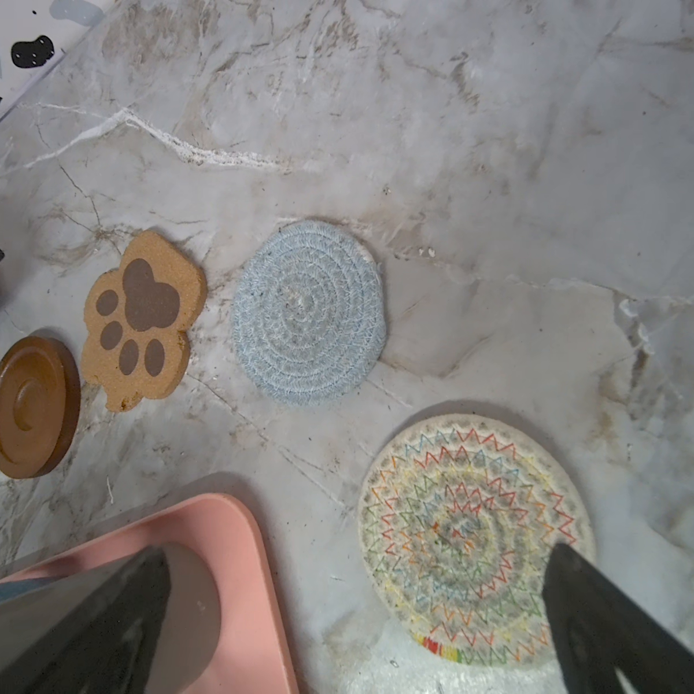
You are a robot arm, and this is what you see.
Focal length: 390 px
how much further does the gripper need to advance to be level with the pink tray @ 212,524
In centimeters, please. Still 10.5 centimeters.
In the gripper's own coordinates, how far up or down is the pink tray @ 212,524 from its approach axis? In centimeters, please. You'd move 11.2 centimeters down.
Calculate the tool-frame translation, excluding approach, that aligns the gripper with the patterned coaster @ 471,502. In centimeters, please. It's 5.3 centimeters right and 5.7 centimeters down.
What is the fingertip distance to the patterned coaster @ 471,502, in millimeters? It's 106 millimeters.
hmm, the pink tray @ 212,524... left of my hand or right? For the pink tray @ 212,524, it's left.
